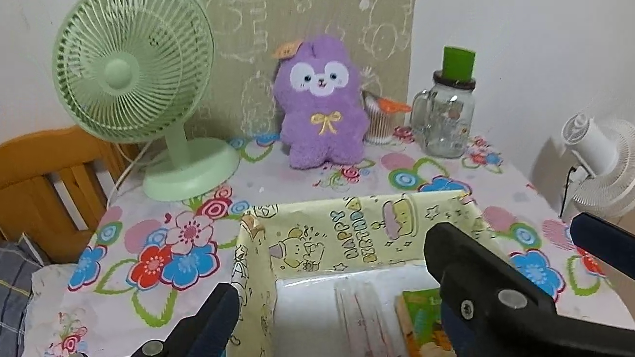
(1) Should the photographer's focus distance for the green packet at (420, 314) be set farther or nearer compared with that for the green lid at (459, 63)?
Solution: nearer
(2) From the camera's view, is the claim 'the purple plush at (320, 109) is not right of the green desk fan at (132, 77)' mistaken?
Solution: yes
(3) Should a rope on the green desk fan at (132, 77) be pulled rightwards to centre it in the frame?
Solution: yes
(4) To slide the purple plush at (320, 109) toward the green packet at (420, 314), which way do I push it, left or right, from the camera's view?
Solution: right
